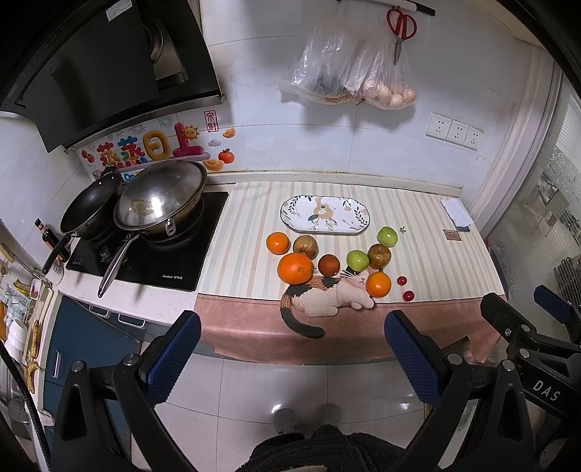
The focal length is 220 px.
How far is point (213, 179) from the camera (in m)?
0.812
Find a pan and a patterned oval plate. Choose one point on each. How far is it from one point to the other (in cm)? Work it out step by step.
Pan: at (164, 194), depth ≈ 52.1 cm
Patterned oval plate: at (305, 214), depth ≈ 70.2 cm
Difference in the image plane ≈ 39.1 cm
Depth difference = 70.2 − 52.1 = 18.1 cm
Straight-line distance = √(difference in the image plane² + depth difference²) = √(39.1² + 18.1²) = 43.1 cm
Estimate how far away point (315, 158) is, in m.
0.746
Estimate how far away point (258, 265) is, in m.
0.595
